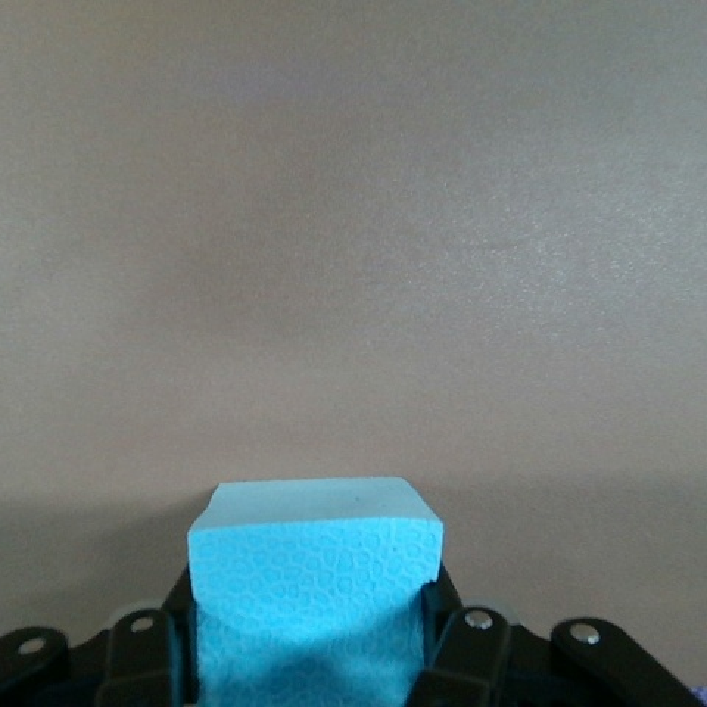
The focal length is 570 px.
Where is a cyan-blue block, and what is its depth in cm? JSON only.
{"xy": [310, 570], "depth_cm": 12.3}
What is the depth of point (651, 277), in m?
0.201
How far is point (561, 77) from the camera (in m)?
0.201
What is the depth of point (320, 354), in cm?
18.9
